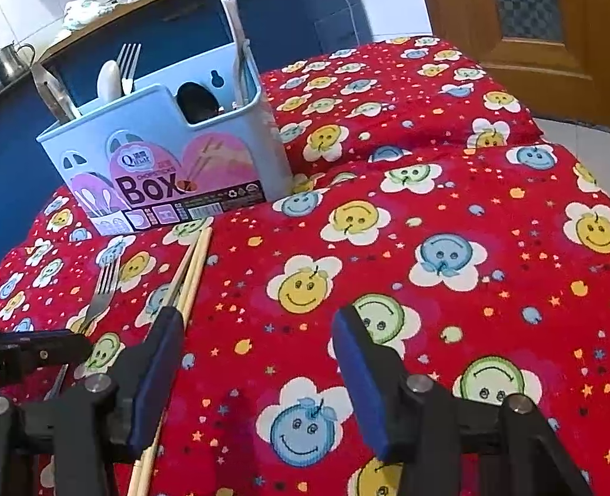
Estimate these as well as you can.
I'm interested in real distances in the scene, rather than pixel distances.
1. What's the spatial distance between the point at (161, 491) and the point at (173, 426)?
Approximately 3.3 cm.
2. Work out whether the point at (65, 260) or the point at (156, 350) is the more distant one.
The point at (65, 260) is further away.
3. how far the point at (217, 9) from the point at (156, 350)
Around 100.4 cm.
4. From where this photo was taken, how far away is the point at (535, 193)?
The point at (535, 193) sits about 17.8 cm away.
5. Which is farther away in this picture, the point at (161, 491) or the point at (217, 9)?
The point at (217, 9), it's more distant.
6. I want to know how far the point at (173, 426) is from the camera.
14.4 cm from the camera.
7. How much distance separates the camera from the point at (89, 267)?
It's about 26.5 cm away.
